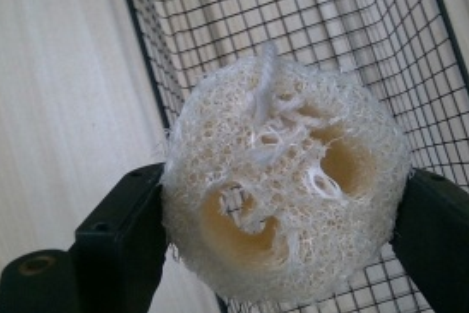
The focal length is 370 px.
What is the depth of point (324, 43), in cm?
25.8
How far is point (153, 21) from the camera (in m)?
0.263
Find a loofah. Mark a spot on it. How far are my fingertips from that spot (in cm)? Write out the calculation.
Where the fingertips would meet: pixel (273, 189), depth ≈ 11.2 cm
Loofah: pixel (283, 178), depth ≈ 7.5 cm
Forward = object depth - fingertip depth = 7.5 - 11.2 = -3.7 cm
Right of the fingertips ≈ -0.1 cm
Down from the fingertips ≈ -0.5 cm
Total distance = √(forward² + right² + down²) = √((-3.7)² + (-0.1)² + (-0.5)²) = 3.7 cm
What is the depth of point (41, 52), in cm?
27.2
